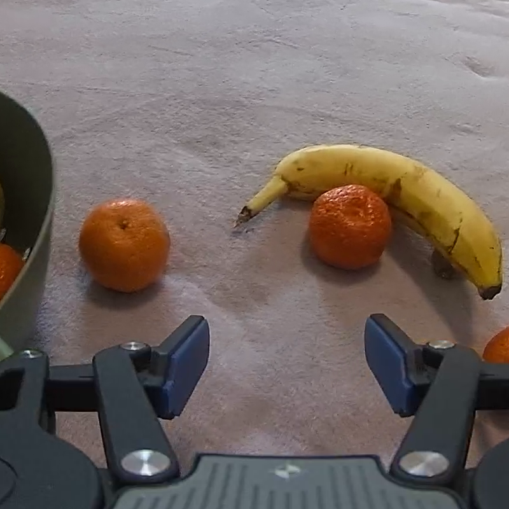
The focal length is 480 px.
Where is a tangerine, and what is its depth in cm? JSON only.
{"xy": [348, 222], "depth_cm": 25.1}
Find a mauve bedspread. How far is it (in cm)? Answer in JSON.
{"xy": [182, 32], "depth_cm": 42.5}
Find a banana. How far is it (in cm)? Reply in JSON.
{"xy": [427, 202], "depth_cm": 26.0}
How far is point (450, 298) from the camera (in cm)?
26.2
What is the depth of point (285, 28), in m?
0.462
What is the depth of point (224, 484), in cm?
5.7
